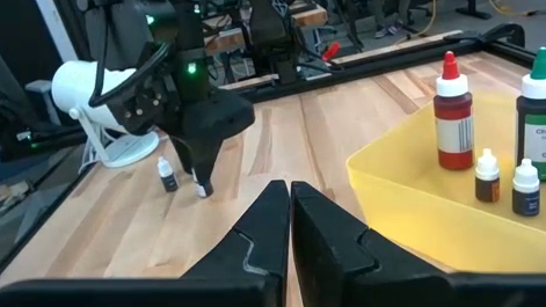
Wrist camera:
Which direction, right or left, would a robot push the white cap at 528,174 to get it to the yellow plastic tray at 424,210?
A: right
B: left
B
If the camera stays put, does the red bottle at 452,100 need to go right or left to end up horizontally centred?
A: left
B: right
A
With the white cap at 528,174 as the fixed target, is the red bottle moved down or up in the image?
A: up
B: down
B
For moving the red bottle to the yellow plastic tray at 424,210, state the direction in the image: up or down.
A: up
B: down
B
